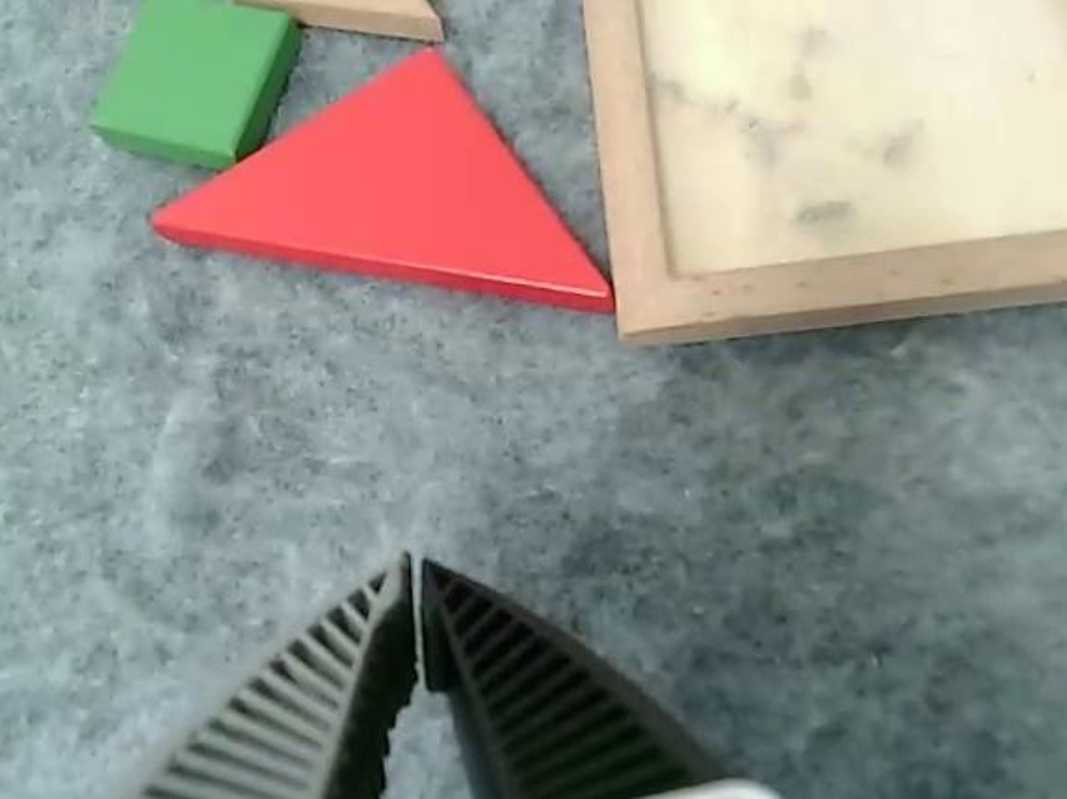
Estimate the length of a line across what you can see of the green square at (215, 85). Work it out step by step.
True size ≈ 3.4 cm
Endpoints: (125, 49), (273, 108)
Size in the image = √((273 − 125)² + (108 − 49)²) = 159 px
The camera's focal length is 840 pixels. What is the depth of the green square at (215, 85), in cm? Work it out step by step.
Depth = focal length × true size ÷ size in the image = 840 × 3.4 ÷ 159 = 18.0 cm
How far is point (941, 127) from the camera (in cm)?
15.1
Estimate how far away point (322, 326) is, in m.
0.161
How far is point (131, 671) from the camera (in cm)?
15.3
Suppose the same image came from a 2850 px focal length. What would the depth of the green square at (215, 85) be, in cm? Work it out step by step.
Depth = focal length × true size ÷ size in the image = 2850 × 3.4 ÷ 159 = 60.9 cm
